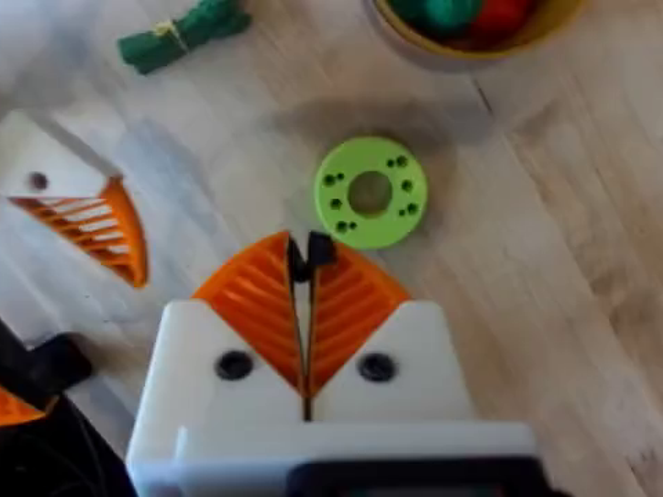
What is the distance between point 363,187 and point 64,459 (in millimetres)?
385

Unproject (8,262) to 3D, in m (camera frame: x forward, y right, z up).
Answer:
(0.417, -0.278, -0.013)

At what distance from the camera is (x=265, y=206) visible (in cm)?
42.0

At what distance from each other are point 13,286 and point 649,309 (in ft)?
1.831

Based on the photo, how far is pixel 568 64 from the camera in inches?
16.16

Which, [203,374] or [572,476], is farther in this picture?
[572,476]

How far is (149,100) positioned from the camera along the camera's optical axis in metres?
0.392

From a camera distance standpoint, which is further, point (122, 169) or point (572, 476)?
point (572, 476)

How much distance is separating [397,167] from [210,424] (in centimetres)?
31.4

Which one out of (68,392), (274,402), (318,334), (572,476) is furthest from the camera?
(572,476)

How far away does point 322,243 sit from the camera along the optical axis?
0.590 ft

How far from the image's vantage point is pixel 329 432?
0.355ft

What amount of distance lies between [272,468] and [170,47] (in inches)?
13.54

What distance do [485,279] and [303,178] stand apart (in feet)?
0.593

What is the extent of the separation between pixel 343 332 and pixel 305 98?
0.286 meters

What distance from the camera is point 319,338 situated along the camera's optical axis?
15.5cm

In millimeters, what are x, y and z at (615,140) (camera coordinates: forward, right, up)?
(428, 230, 88)

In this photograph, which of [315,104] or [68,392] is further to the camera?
[68,392]

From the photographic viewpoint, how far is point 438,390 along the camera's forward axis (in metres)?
0.130

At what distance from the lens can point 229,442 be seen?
4.22 inches

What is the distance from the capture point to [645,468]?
50.6 cm

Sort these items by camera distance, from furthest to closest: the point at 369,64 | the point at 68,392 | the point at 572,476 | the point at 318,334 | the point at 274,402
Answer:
the point at 572,476 > the point at 68,392 > the point at 369,64 > the point at 318,334 > the point at 274,402

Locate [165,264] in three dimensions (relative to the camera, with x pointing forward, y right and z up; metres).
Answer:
(0.426, -0.143, -0.014)
